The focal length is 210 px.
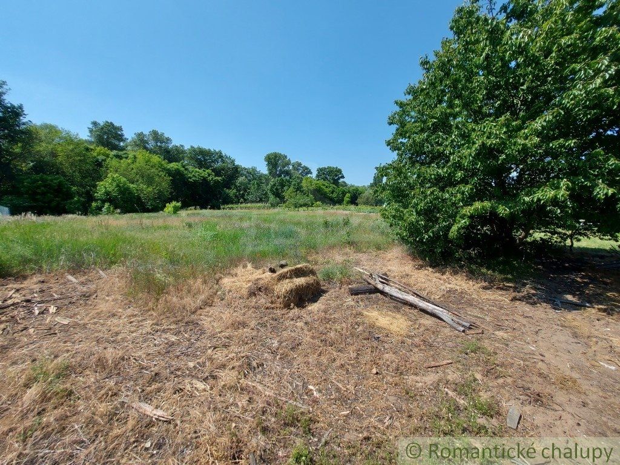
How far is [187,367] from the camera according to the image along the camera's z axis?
9.80 feet

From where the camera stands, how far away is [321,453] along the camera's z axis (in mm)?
2037

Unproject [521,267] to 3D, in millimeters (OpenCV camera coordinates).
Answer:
(7016, 1154, 7090)

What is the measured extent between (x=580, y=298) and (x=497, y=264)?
80.8 inches

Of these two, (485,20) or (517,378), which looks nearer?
(517,378)

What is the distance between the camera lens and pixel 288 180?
6856 centimetres

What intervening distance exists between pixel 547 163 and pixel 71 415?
9.42 m

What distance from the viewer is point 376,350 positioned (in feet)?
11.5

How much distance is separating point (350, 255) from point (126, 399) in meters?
7.89

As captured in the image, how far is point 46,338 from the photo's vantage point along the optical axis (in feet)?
11.0

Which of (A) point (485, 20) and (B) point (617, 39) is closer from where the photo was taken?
(B) point (617, 39)

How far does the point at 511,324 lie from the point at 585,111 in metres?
4.71

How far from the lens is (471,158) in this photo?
5.41m

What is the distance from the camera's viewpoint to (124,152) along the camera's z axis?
158 feet

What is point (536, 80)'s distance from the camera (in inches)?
211

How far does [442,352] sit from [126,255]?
28.2ft

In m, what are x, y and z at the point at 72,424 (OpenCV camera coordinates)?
(-2.39, 1.94, 2.16)

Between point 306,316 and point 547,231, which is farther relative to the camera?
point 547,231

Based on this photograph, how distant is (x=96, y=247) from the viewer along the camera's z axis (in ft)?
21.6

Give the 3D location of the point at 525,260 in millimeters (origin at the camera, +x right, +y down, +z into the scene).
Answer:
(7748, 1011, 7676)

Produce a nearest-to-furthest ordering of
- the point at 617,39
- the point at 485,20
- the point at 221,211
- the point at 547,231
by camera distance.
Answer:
the point at 617,39 → the point at 485,20 → the point at 547,231 → the point at 221,211

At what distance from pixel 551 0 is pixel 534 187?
4572 mm

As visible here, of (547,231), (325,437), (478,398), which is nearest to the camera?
(325,437)
